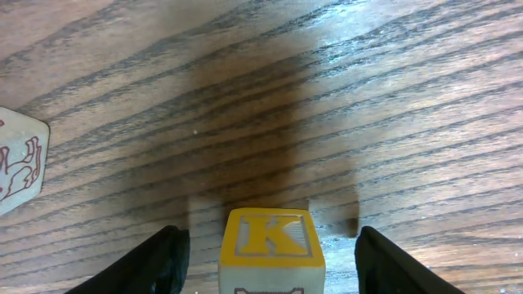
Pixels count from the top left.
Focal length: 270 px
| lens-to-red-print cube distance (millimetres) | 84 |
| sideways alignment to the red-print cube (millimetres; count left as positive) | 77 |
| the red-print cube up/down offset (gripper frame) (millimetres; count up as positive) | 30 |
